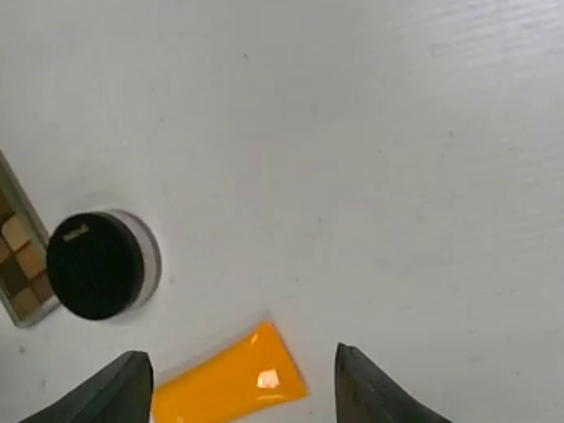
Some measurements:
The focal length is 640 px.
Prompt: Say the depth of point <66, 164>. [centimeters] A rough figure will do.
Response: 39 centimeters.

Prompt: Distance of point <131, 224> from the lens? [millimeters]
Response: 356 millimeters.

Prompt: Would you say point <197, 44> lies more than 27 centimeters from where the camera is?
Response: Yes.

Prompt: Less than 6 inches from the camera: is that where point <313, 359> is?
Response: No.

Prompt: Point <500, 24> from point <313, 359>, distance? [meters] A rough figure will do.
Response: 0.19 meters.

